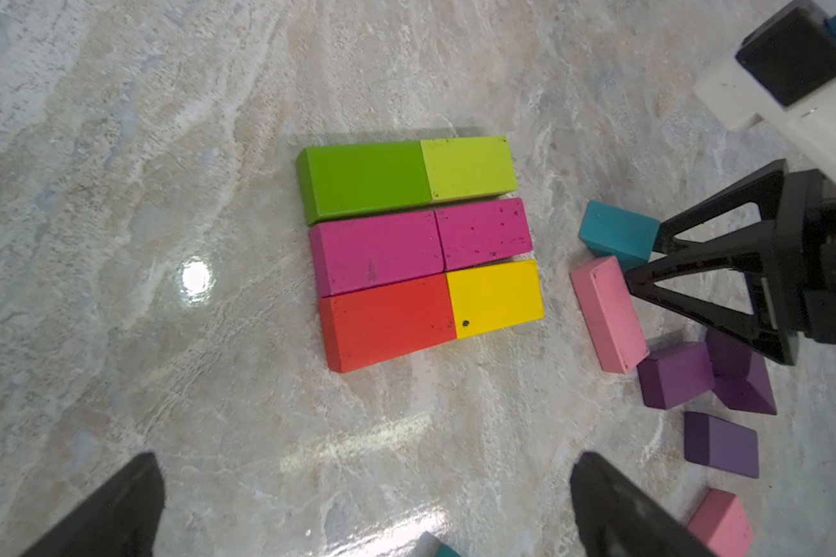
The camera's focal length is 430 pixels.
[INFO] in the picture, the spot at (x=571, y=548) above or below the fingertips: below
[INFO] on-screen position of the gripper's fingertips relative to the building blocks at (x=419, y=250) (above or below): below
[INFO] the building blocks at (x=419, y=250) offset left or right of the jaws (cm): right 2.3
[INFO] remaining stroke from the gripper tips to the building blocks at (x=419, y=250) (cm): 11.1
